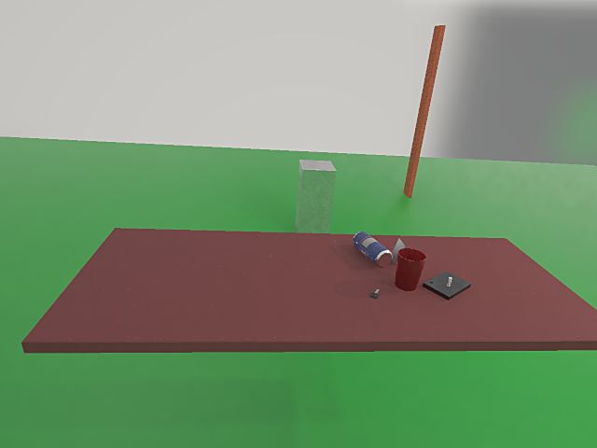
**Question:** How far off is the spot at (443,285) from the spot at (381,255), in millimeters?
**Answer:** 176

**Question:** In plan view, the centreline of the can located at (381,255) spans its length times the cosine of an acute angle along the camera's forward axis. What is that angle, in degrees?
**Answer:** 25

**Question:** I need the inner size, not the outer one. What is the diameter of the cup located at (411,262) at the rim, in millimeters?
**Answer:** 67

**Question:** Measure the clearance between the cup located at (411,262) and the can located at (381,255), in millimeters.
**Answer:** 61

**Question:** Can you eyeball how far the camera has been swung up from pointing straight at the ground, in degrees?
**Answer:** 66

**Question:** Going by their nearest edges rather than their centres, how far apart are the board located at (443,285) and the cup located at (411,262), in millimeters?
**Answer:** 15

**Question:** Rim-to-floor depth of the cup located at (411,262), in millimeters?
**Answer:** 88

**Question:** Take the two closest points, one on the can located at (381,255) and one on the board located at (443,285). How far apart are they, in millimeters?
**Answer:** 113

